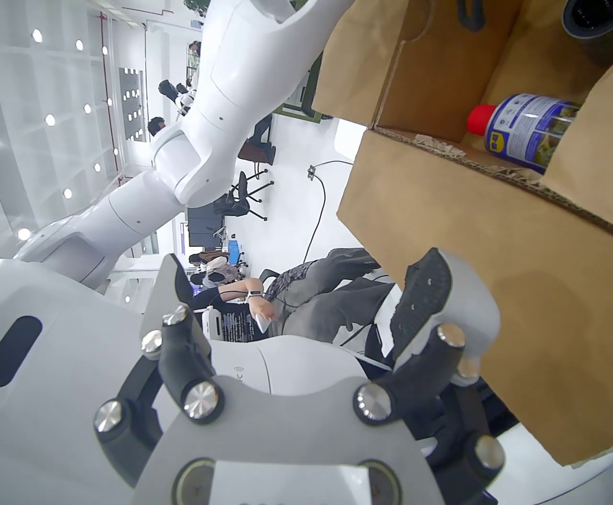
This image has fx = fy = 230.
Prompt: Q: distance between the spot at <438, 18> and the spot at <492, 85> (inches)? Leave out the unit.
Response: 4.6

Prompt: depth of the spot at <528, 402>
(Unit: inches) Leave out the unit.
Response: 4.9

Prompt: Tell me how far into the scene the spot at <451, 85> sits, measured from the camera. (Unit: inches) Leave out the unit.
Response: 10.4

Prompt: Checking: how far is the spot at <438, 18> from my camera right now (inches)? Leave out the unit.
Response: 8.4

Prompt: If I'm looking through this camera, how far away is the spot at <492, 85> (inches)? Leave out the unit.
Response: 10.3

